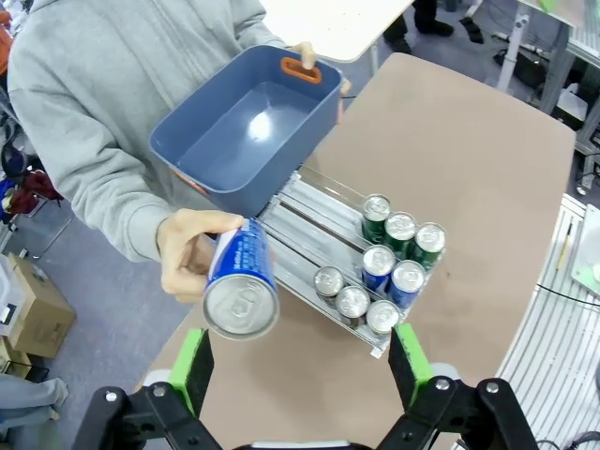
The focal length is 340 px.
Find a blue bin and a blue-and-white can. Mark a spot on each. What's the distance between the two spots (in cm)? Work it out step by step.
Blue bin: at (236, 140), depth ≈ 54.4 cm
Blue-and-white can: at (378, 258), depth ≈ 52.2 cm
Difference in the image plane ≈ 30.0 cm
Depth difference = 54.4 - 52.2 = 2.2 cm
Total distance = √(difference in the image plane² + depth difference²) = √(30.0² + 2.2²) = 30.1 cm
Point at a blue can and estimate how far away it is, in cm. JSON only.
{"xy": [240, 294], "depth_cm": 21.6}
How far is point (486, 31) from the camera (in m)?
2.183
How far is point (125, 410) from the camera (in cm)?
8.5
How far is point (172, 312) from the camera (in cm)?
167.1
